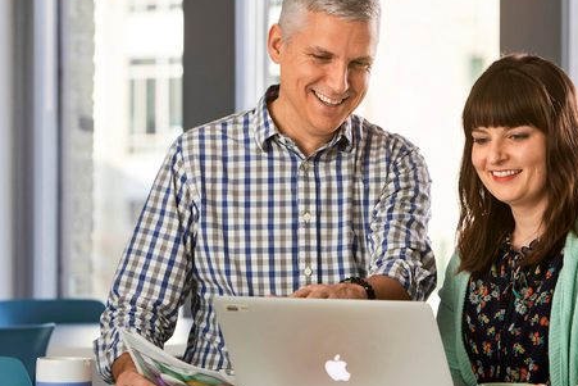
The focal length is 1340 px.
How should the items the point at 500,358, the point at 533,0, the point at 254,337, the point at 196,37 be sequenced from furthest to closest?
the point at 196,37 > the point at 533,0 > the point at 500,358 > the point at 254,337

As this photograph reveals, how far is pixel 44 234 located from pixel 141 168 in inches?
28.2

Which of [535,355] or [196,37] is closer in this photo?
[535,355]

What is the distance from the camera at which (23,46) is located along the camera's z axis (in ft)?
21.6

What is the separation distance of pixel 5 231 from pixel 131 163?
789 mm

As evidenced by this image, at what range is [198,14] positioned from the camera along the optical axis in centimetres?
580

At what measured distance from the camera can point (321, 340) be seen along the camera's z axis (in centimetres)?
212

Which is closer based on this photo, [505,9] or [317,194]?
[317,194]

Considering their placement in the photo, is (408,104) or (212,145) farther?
(408,104)

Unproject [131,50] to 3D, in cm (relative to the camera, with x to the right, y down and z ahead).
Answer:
(-73, -66, 622)

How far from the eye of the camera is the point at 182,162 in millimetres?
2838

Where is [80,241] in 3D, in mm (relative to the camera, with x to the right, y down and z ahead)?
(-1005, 235, 6475)

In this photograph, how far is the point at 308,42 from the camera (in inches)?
107

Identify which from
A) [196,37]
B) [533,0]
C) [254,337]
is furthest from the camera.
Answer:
[196,37]

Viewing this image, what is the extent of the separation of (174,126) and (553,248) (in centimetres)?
362

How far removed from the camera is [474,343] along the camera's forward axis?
2636mm

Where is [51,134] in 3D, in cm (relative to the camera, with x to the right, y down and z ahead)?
(-115, -29, 657)

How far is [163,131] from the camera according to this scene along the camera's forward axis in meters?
6.06

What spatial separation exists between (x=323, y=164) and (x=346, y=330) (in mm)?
803

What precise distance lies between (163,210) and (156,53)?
133 inches

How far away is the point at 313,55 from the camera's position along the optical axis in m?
2.70

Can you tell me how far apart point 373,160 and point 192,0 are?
10.2 feet

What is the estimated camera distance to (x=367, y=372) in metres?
2.13
